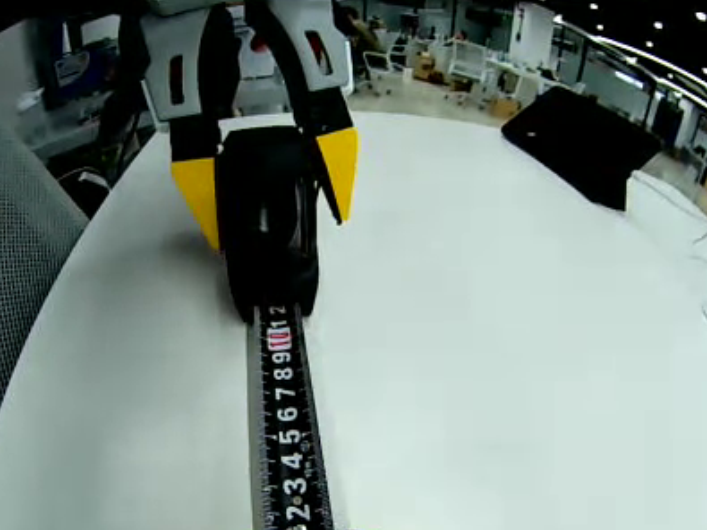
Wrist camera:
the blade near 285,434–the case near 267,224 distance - 9 centimetres.
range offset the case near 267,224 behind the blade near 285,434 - 4 centimetres.
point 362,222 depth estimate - 28 centimetres.
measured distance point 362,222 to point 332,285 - 8 centimetres.
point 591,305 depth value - 24 centimetres.
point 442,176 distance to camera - 37 centimetres.
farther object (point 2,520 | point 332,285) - Point 332,285.
